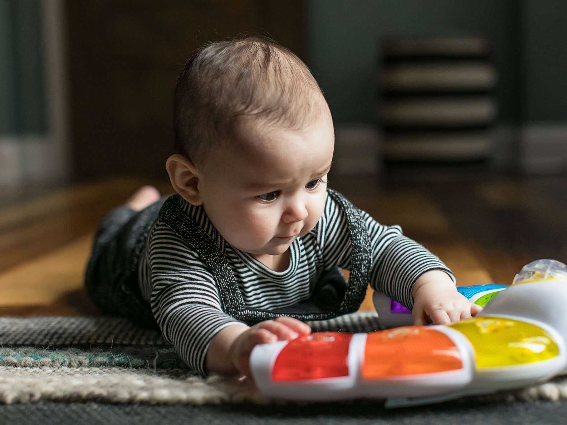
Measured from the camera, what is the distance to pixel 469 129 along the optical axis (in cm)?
248

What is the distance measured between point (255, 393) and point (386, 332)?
0.35 ft

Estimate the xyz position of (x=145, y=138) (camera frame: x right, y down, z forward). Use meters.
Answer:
(-0.58, -0.31, 2.88)

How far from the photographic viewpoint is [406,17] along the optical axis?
2.68 meters

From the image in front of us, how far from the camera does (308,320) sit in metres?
0.71

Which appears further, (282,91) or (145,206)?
(145,206)

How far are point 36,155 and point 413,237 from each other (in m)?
2.10

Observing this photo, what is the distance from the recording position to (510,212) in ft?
4.98

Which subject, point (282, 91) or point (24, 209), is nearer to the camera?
point (282, 91)

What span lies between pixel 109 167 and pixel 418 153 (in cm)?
130

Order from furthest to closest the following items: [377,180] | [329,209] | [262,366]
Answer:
[377,180]
[329,209]
[262,366]

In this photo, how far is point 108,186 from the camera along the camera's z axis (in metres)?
2.38

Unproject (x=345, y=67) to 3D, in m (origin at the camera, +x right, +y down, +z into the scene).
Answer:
(0.24, -0.57, 2.71)

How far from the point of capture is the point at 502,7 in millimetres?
2639

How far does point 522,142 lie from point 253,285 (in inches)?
86.7

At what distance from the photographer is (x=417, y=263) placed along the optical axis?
68 cm

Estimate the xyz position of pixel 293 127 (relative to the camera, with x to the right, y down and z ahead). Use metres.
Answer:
(0.01, -0.07, 0.56)

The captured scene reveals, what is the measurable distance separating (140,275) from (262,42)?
0.31 metres

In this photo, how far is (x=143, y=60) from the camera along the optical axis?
2834mm

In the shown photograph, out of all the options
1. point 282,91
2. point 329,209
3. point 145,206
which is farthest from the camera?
point 145,206

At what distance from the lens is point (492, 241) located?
1.18 meters

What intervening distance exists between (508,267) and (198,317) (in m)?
0.55

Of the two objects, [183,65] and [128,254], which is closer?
[183,65]
